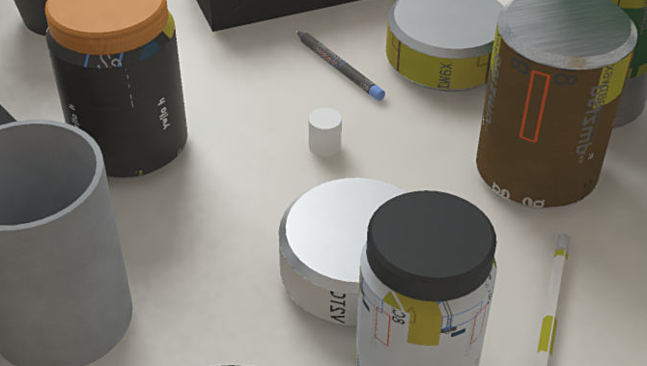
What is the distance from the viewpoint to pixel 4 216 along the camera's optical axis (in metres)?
0.500

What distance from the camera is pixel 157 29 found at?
1.772 ft

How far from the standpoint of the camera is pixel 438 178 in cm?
59.8

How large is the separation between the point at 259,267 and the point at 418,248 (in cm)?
15.6

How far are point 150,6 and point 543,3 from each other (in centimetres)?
21.7

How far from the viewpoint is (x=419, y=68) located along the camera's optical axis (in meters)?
0.649

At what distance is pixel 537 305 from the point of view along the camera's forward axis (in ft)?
1.724

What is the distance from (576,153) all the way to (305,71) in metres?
0.210

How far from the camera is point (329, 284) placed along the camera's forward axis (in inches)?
19.39

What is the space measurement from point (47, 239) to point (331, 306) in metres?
0.151

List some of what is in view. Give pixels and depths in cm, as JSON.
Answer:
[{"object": "can", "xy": [443, 37], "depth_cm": 64.5}, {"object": "mug", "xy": [42, 267], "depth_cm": 43.8}, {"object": "jar", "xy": [119, 68], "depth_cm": 53.3}]

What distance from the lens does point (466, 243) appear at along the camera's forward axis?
16.20 inches

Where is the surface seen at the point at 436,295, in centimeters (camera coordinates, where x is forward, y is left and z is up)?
(40.3, -4.7, -4.7)

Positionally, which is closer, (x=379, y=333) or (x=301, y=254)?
(x=379, y=333)

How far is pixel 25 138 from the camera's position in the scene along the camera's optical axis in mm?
476

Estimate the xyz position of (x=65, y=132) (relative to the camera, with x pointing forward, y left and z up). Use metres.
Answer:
(0.471, 0.126, 0.024)
